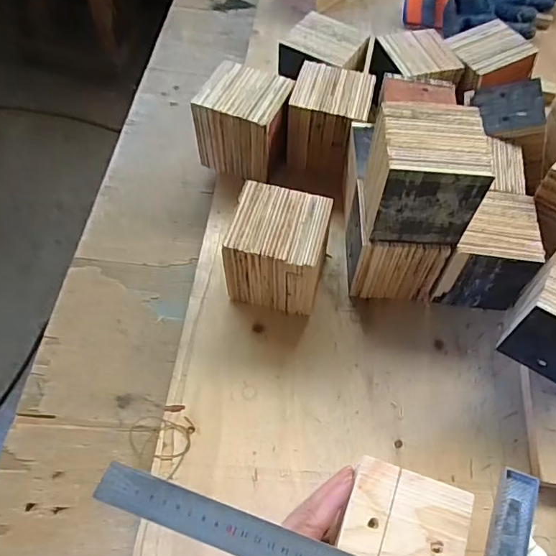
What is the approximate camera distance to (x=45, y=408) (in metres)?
0.470

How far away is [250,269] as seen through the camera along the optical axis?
1.554 feet

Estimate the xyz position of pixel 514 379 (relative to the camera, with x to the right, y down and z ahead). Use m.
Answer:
(0.252, 0.108, 0.465)

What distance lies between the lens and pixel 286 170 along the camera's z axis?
2.149 ft

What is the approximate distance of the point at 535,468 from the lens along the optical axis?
39.9cm

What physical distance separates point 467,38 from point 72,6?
1719mm

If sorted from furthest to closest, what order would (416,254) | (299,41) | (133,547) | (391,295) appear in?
1. (299,41)
2. (391,295)
3. (416,254)
4. (133,547)

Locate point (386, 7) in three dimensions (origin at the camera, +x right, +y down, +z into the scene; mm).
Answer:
(203, -481, 915)

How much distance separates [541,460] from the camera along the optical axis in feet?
1.309

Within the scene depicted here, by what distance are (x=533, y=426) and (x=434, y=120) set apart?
30.3 cm

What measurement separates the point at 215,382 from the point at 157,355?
7.7 centimetres

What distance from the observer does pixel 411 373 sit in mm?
474

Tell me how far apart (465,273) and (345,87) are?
28.4cm

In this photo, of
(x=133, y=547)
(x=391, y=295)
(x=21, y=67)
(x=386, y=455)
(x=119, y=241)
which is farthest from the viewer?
(x=21, y=67)

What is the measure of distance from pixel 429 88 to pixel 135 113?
408mm

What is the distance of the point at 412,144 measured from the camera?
1.336 ft

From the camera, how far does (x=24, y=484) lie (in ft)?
1.390

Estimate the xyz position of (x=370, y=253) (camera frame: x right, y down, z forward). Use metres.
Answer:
(0.094, -0.022, 0.468)

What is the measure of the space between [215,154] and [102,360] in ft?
0.947

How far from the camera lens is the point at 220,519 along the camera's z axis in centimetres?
31.3

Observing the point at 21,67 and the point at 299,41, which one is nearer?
the point at 299,41

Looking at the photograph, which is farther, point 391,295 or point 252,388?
point 391,295

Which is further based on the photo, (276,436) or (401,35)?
(401,35)
